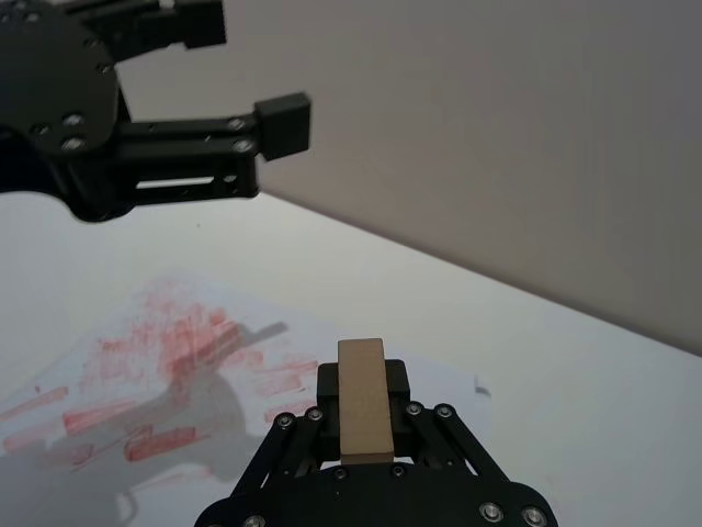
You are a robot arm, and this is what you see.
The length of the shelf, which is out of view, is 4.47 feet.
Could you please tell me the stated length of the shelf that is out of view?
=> The shelf is 4.47 feet long.
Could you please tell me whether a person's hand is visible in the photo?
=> No, there isn't one.
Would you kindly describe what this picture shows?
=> A black robot gripper holds a light-brown block above a white surface with a red-marked sheet of paper, while another black gripper reaches in from the upper left.
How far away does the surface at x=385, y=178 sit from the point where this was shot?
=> 44.3 centimeters
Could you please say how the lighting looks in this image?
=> Rather dim, with soft shadows.
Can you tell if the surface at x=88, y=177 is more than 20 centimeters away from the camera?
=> no
